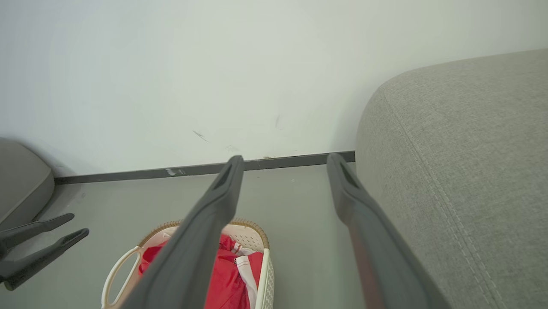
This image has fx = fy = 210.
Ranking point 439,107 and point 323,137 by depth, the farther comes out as point 323,137.
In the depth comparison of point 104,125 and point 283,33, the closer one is point 283,33.
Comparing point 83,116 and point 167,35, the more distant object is point 83,116.
